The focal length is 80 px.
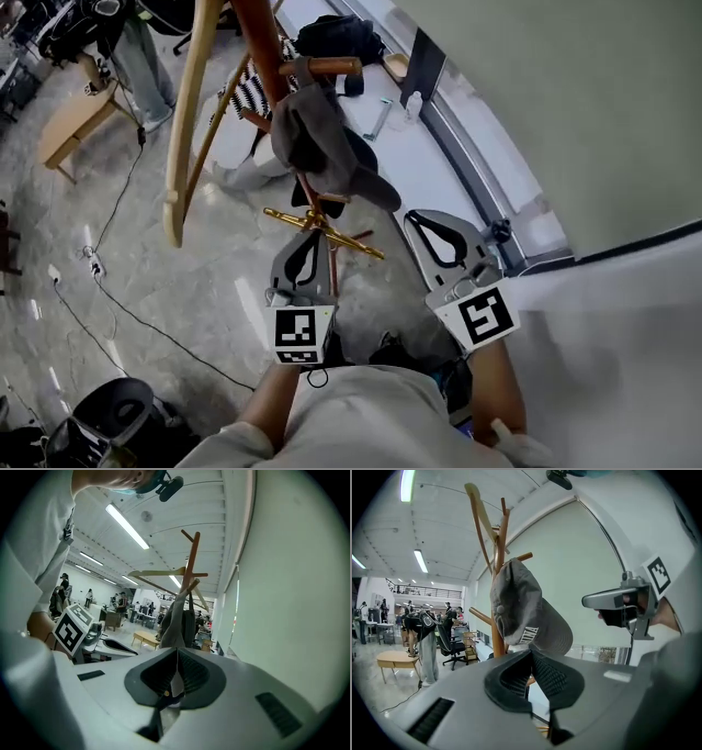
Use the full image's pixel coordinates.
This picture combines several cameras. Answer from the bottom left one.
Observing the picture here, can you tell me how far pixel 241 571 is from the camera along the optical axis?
1.213m

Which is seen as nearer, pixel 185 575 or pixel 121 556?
pixel 185 575

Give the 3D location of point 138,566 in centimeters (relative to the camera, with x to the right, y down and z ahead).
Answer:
(-171.5, -184.2, 329.1)

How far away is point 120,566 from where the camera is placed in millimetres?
3366

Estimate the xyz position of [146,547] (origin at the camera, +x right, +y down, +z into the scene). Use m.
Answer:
(-0.672, -1.348, 1.550)

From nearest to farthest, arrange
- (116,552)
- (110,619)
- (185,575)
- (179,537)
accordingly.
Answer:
(185,575) < (179,537) < (116,552) < (110,619)

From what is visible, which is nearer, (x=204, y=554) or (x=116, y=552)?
(x=204, y=554)

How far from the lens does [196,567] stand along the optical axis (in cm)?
254.3

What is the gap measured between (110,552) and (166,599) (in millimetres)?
3600

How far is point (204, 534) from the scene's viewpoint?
1314 mm

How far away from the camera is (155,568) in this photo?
3.202 meters

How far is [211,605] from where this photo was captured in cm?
426.8

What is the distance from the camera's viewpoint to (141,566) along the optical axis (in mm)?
3301

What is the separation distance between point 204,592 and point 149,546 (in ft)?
10.922

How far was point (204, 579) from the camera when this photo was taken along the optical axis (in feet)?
10.258

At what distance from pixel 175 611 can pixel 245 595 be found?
126.7cm

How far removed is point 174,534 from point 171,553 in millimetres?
679
